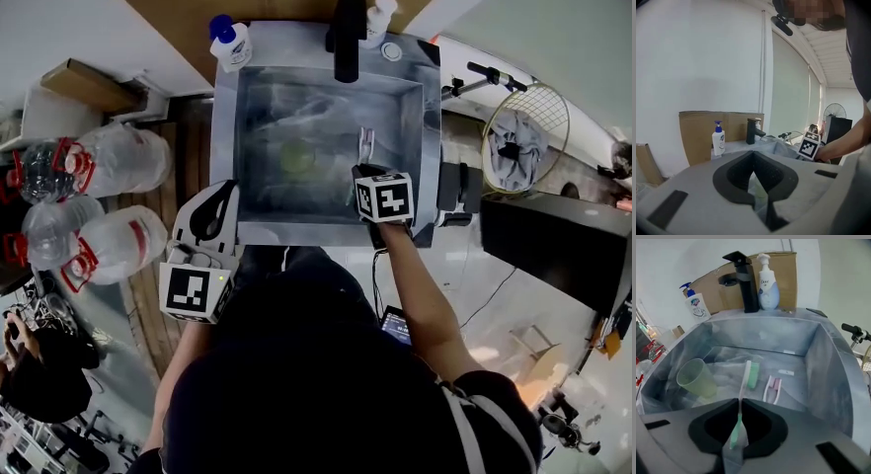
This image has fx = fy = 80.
**Question:** Is the camera closer to the pale green cup at [697, 378] than to the blue-capped bottle at [696, 304]?
**Answer:** Yes.

**Question:** What's the camera's distance to point [685, 294]? (in inches) Number only.
**Answer:** 12.3

**Question:** In this image, is point [770, 301] over 5 inches away from the camera?
**Answer:** Yes.

**Question:** What distance is point [801, 349] from the camera at? (in inches) Number only.
**Answer:** 9.8

